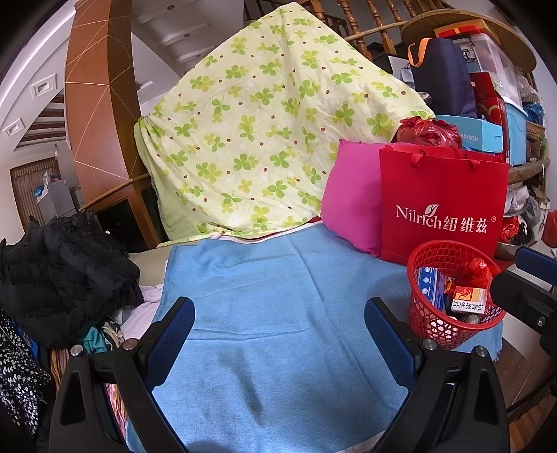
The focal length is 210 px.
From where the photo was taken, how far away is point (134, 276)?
742mm

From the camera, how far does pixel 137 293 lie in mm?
726

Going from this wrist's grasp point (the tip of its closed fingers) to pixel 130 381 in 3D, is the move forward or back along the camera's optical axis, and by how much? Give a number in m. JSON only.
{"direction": "back", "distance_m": 0.085}

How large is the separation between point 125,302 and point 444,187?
1059 millimetres

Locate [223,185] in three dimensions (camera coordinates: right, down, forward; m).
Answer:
(-0.297, -0.292, 1.116)

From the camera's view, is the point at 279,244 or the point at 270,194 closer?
the point at 279,244

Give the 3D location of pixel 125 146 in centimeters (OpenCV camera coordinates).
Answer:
(-83.5, -50.9, 87.3)

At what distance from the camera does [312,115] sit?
0.870 m

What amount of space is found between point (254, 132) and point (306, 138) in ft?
0.974

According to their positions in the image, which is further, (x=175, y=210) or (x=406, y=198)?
(x=175, y=210)

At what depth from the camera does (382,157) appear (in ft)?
1.512

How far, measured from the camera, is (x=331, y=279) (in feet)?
1.955

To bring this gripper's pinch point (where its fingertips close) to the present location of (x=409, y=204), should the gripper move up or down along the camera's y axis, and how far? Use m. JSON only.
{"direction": "up", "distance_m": 0.119}

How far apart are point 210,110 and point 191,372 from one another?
121.9 centimetres

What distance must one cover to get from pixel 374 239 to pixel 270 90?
3.236ft

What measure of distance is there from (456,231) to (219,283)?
0.739 m

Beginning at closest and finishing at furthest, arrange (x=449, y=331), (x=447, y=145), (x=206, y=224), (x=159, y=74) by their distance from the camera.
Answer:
(x=449, y=331) → (x=447, y=145) → (x=206, y=224) → (x=159, y=74)

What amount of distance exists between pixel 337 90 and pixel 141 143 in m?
1.091

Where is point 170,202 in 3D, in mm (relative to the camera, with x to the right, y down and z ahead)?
(-636, -215, 1137)

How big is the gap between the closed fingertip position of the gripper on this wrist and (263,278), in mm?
574

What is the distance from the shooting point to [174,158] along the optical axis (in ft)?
3.440

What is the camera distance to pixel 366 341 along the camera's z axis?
0.386 metres

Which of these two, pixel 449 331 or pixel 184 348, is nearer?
pixel 449 331

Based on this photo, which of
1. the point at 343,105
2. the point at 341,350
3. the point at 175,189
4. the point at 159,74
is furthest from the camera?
the point at 159,74

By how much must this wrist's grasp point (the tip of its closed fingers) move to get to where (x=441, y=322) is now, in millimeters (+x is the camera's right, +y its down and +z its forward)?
(268, 102, 121)

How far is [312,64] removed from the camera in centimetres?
79.5

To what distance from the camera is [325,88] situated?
30.55 inches
